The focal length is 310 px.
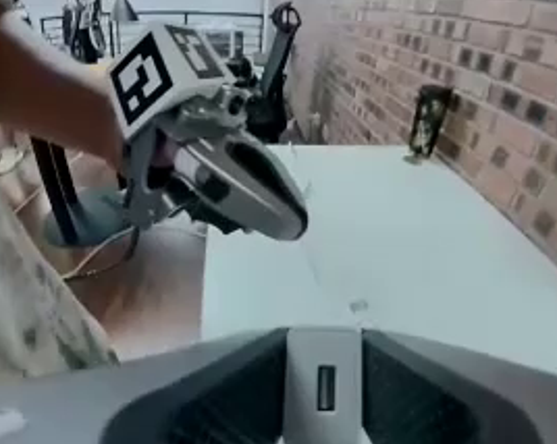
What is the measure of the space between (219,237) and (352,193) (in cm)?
27.4

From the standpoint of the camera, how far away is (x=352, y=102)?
1.374 metres

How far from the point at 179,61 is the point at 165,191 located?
0.330 ft

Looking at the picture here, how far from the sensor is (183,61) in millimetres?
202

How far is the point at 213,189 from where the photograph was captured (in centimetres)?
21.6

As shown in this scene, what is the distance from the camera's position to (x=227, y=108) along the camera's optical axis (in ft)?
0.802

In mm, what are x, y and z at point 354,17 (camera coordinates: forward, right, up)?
(1271, 343, 976)

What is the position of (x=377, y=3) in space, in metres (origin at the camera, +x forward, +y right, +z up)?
(1.026, 0.377, 0.875)

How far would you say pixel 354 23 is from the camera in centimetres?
127.7

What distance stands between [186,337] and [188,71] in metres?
1.053

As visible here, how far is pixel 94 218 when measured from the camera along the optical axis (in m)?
1.583

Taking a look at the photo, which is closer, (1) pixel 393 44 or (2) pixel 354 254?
(2) pixel 354 254

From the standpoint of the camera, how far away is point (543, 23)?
1.227 feet

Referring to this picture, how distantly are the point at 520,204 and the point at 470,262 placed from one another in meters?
0.196

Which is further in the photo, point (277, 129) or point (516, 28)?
point (277, 129)

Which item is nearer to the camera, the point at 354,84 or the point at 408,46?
the point at 408,46

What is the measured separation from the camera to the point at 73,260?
1337 millimetres

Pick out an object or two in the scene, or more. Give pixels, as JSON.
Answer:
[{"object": "small white charger", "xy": [325, 415]}]
